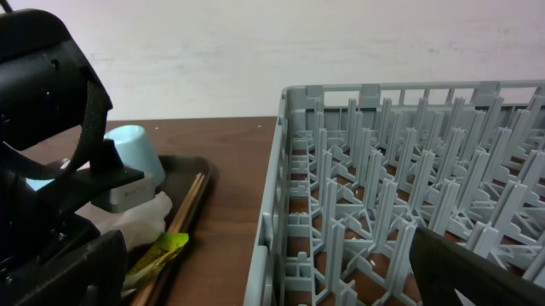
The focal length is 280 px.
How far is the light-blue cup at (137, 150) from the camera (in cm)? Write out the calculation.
Real size ≈ 9.9 cm
Endpoints: (119, 126), (161, 182)
Size in pixels = sqrt((161 - 119)^2 + (182 - 126)^2) = 70 px
Depth = focal length * real size / size in pixels = 280 * 9.9 / 70 = 39.6 cm
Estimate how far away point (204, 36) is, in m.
0.548
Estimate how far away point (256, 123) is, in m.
0.591
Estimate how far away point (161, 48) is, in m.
0.568
